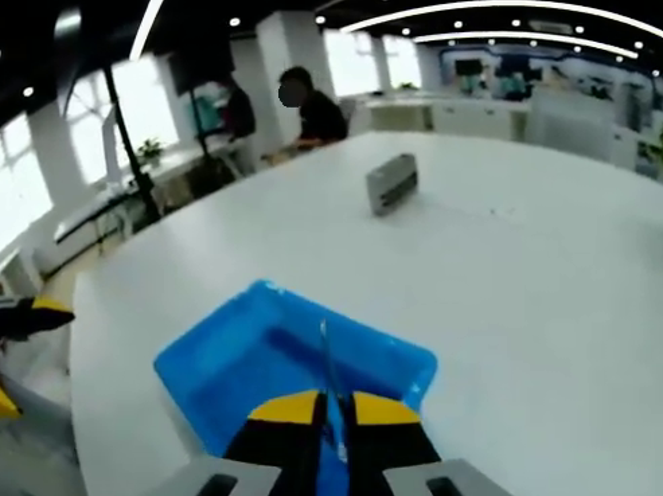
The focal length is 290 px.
Q: Which one is closer to the lens, the table near (543, 300) or pixel (175, 100), in this image?
A: pixel (175, 100) B: the table near (543, 300)
A: B
Q: Is it the blue container near (214, 362) or pixel (268, 54) that's farther from the camera?
A: pixel (268, 54) B: the blue container near (214, 362)
A: A
Q: Which of pixel (379, 124) and pixel (327, 171) is at the front, depth-wise?
A: pixel (327, 171) B: pixel (379, 124)
A: A
